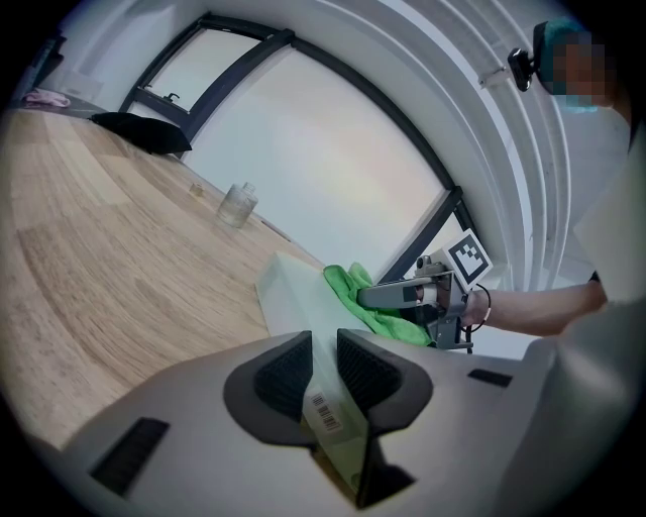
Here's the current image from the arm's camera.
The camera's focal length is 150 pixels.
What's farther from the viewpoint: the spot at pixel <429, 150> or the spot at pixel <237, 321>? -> the spot at pixel <429, 150>
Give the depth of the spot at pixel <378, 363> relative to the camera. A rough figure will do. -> 7 cm
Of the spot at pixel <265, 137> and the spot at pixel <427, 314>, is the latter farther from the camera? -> no
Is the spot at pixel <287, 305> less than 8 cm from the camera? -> no
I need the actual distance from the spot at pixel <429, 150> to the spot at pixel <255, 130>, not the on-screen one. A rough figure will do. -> 110 cm
